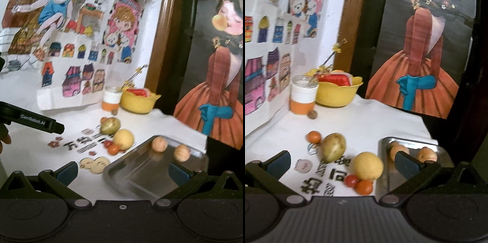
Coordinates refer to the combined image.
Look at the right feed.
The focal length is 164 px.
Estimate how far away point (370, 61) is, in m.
0.875
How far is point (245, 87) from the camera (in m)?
0.261
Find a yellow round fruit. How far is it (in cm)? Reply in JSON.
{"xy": [369, 165], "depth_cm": 27.9}
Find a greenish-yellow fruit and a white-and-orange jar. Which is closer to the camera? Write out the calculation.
Greenish-yellow fruit: at (334, 147), depth ≈ 31.6 cm
White-and-orange jar: at (303, 97), depth ≈ 46.0 cm
Depths: 31.6 < 46.0
Closer to the camera: greenish-yellow fruit
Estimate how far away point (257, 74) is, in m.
0.282
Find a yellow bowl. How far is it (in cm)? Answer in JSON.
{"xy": [338, 95], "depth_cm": 53.5}
